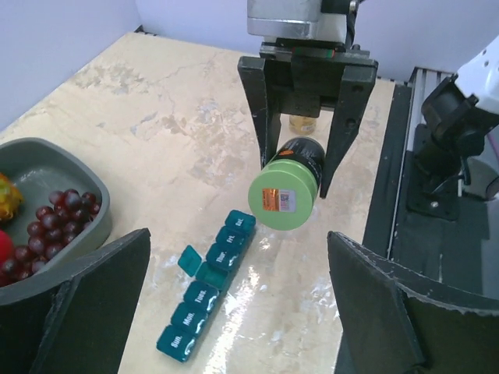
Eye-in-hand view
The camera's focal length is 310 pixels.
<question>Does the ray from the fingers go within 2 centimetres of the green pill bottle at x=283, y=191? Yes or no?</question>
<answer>no</answer>
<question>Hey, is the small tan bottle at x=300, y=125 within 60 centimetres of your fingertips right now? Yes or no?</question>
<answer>yes</answer>
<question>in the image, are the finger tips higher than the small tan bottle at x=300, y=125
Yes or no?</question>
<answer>No.</answer>
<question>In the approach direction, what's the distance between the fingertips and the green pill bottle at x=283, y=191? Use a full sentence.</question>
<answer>Only counting the approach direction, the green pill bottle at x=283, y=191 is forward of the fingertip plane by 0.065 metres.</answer>
